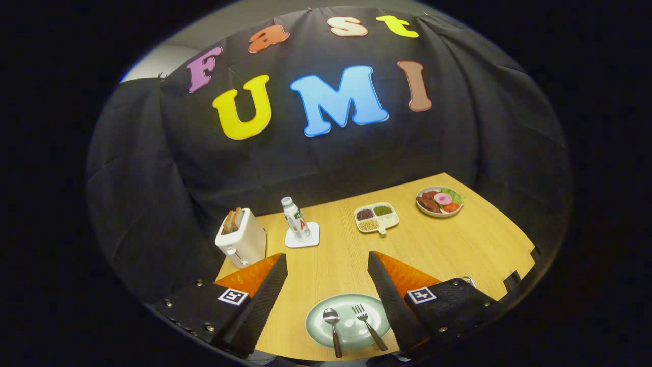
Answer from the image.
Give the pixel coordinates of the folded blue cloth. not in the image
Along the viewing direction, how far away is the spot at pixel [218, 211]? 26.6 inches
What is the distance between the camera and the spot at pixel [245, 118]? 19.9 inches
